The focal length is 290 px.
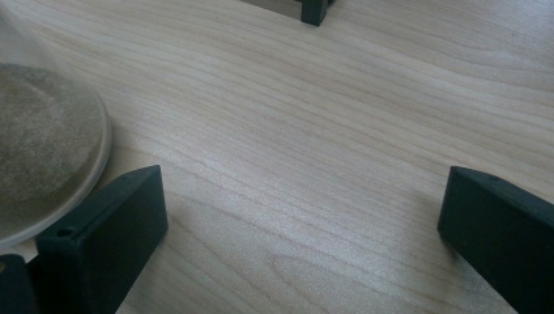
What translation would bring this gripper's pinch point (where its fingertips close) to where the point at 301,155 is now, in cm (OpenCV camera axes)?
(0.4, -0.7, 3.7)

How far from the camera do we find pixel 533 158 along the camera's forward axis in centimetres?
14.8

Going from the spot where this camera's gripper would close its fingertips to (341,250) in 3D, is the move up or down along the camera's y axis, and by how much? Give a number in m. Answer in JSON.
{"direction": "down", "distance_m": 0.036}

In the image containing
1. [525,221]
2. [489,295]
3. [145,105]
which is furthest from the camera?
[145,105]

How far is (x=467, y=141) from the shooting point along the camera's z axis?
15.3cm

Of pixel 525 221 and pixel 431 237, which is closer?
pixel 525 221

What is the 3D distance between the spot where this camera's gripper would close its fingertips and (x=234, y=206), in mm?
42

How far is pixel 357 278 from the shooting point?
0.12m

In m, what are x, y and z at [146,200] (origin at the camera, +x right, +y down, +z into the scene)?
(-0.039, 0.013, 0.086)

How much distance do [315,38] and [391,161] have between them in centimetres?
9.8

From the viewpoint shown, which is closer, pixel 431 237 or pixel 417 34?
pixel 431 237

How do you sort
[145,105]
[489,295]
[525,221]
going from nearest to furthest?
[525,221] → [489,295] → [145,105]

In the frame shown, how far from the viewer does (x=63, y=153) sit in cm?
11.7

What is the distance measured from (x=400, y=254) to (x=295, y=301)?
51 millimetres

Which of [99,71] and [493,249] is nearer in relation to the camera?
[493,249]

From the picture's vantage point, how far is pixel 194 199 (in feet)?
0.46

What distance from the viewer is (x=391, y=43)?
18.8cm

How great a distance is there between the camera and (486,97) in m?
0.17

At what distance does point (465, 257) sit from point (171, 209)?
121 mm

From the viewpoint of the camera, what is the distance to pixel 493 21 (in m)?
0.20

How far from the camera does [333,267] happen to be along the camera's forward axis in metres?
0.12

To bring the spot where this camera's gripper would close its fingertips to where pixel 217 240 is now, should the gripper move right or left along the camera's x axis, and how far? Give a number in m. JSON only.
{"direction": "left", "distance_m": 0.036}

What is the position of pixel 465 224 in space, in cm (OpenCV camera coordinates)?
(6.0, 2.1, 9.0)

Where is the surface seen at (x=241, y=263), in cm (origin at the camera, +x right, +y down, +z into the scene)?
(-1.6, 4.7, 12.5)

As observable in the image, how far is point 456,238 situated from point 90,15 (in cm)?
25.5

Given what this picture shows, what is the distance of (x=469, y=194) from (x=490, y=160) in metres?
0.08

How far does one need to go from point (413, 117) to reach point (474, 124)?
3.4 cm
